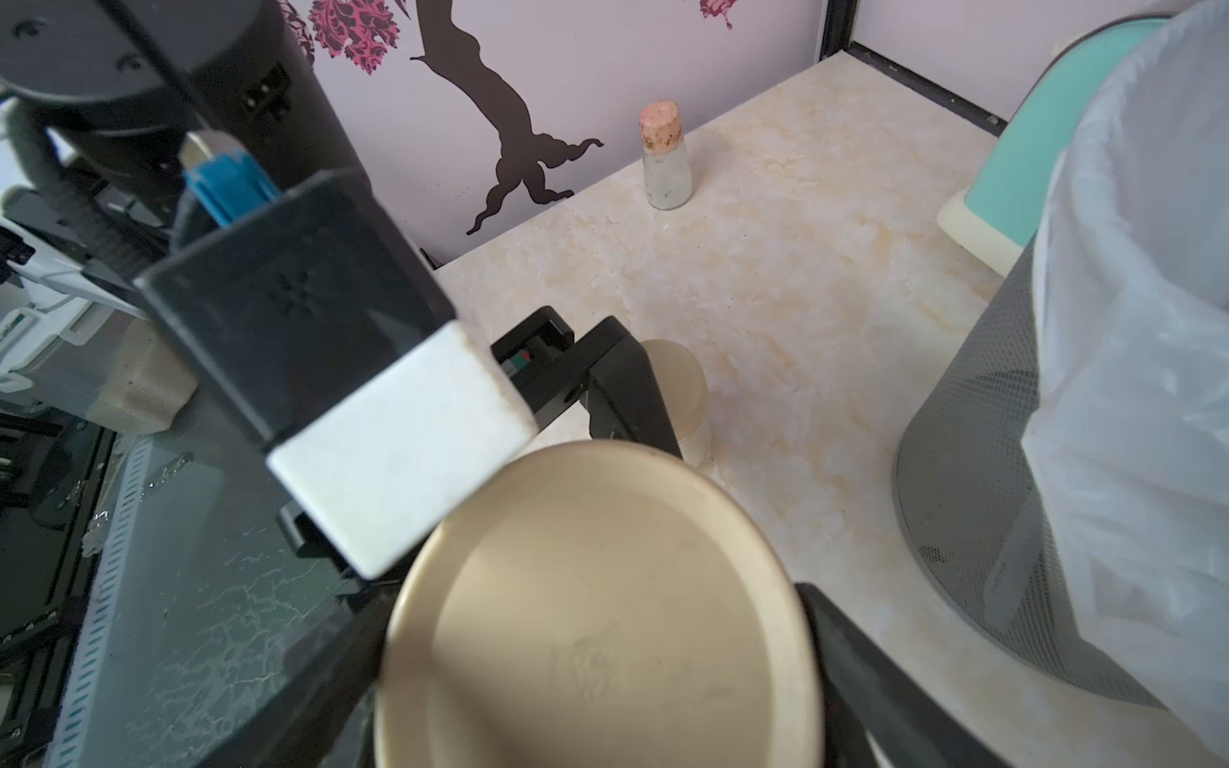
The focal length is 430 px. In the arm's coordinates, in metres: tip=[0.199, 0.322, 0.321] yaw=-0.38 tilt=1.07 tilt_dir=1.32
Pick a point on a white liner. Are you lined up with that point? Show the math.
White liner: at (1064, 466)
Going straight down, the gripper lands at: (602, 615)
Offset right in the image: about 0.141 m
Offset up in the image: about 0.044 m
Image right, in the arm's axes = (cos(yaw), sin(yaw)) = (cos(-0.38), sin(-0.38)) = (0.929, -0.371)
Image up, in the arm's axes = (-sin(yaw), cos(yaw)) = (0.371, 0.929)
Move = offset right * image right + offset up * image up = 0.141 * (0.929, -0.371) + 0.044 * (0.371, 0.929) = (0.147, -0.011) m
Target = tip + move = (0.199, 0.322) + (0.147, -0.011) = (0.346, 0.311) m
Length of the move = sqrt(0.147^2 + (-0.011)^2) = 0.147 m
Lined up (within 0.02 m)? 0.147 >= 0.02, so no
